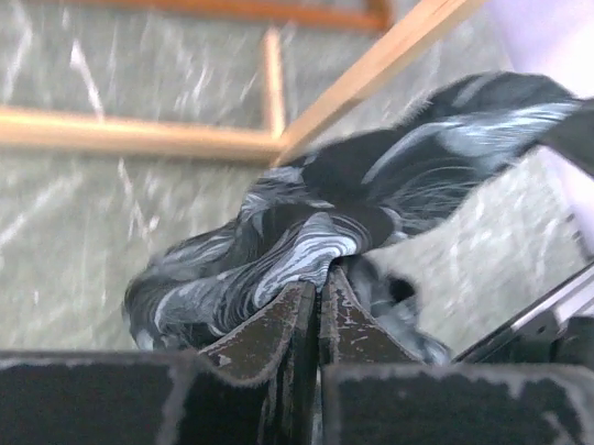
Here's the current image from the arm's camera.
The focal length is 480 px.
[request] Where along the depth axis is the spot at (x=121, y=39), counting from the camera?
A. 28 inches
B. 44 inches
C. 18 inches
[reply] C
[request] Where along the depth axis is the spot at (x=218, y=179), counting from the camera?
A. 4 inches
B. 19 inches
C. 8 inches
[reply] B
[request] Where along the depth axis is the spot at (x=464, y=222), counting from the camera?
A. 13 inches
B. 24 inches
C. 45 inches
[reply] B
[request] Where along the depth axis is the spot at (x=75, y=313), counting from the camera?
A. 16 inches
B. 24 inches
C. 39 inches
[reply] A
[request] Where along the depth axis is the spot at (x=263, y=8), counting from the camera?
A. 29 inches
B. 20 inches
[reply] B
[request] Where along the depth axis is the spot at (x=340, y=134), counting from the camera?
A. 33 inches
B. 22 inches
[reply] B
